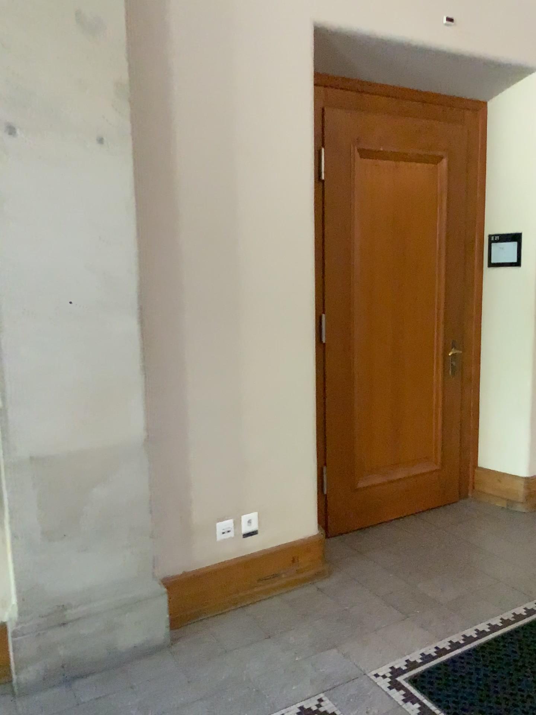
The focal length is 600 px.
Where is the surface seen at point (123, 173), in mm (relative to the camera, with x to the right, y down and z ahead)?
(-553, -677, 2301)

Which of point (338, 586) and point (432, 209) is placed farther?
point (432, 209)

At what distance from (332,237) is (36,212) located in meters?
1.66

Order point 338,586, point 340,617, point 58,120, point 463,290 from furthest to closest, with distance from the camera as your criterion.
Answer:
1. point 463,290
2. point 338,586
3. point 340,617
4. point 58,120

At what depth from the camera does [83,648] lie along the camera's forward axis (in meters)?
2.33

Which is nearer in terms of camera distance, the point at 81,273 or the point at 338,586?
the point at 81,273

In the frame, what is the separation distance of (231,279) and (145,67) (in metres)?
0.92

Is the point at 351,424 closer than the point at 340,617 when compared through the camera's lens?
No

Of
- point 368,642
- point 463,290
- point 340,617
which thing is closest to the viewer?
point 368,642

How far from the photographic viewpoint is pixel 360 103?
10.7ft

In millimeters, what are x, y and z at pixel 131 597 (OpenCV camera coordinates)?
(-550, 1005, 2432)

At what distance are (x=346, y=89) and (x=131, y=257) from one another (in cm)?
164

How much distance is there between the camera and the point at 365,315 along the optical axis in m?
3.45

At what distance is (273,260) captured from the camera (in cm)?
275

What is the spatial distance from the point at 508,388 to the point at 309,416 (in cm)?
160

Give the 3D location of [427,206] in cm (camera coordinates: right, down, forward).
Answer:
(96, -86, 359)

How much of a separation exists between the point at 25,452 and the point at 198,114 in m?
1.51

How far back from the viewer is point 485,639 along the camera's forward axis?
8.18 ft

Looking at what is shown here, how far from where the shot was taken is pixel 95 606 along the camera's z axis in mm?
2355

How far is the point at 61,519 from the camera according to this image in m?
2.28

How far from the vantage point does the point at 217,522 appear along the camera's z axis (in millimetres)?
2760

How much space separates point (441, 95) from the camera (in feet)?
11.6

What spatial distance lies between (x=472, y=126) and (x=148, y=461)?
2760 millimetres
